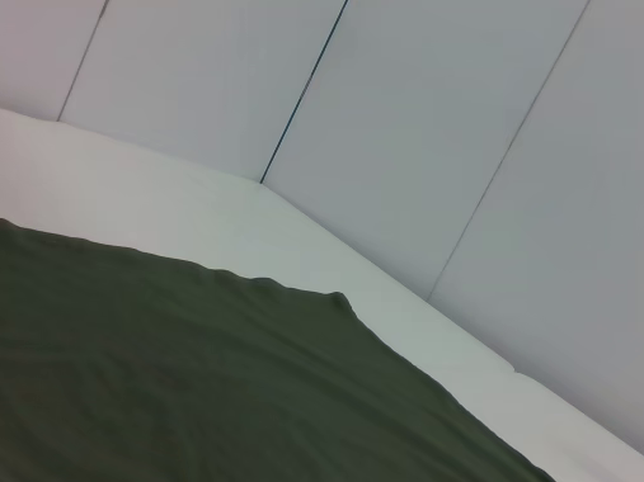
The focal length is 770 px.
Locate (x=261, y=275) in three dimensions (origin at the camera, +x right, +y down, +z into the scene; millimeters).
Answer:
(-64, 37, 815)

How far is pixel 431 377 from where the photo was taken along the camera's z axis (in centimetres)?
75.9

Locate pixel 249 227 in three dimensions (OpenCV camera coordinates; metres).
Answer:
(-0.092, -0.017, 0.984)

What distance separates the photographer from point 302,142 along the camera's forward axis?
4.161 ft

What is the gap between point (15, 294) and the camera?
516mm

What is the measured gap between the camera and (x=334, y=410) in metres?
0.58

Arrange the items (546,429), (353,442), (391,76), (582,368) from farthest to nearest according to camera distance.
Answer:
(391,76) → (582,368) → (546,429) → (353,442)

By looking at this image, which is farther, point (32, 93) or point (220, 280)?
point (32, 93)

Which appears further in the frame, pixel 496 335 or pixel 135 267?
pixel 496 335

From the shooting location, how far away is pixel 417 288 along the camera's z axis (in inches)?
44.12

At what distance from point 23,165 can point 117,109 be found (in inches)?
11.96

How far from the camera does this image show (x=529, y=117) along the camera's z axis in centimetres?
104.8

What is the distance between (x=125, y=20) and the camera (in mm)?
1025

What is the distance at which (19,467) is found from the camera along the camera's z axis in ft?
1.18

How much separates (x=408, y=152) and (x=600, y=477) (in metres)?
0.56

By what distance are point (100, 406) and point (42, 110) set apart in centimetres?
66.7

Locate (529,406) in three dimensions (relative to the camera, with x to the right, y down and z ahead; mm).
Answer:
(225, 181, 844)

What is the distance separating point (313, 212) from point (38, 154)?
1.621 feet

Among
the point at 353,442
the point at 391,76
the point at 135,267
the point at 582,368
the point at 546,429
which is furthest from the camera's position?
the point at 391,76

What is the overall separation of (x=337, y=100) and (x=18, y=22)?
48.9 cm

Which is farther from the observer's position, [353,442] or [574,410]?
[574,410]

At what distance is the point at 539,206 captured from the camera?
3.357ft

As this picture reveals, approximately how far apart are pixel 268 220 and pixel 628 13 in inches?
21.24
